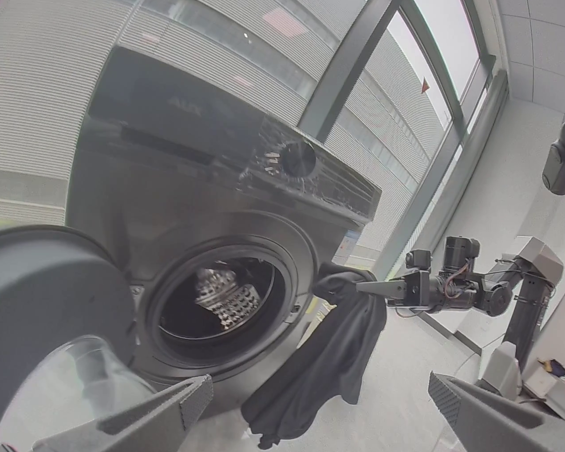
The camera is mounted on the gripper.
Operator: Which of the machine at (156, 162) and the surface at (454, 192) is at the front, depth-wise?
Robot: the machine at (156, 162)
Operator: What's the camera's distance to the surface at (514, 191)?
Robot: approximately 158.1cm
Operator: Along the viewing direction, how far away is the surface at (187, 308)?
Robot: approximately 66.0cm
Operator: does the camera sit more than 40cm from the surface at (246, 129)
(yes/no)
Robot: no
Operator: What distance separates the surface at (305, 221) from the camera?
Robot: approximately 45.1cm
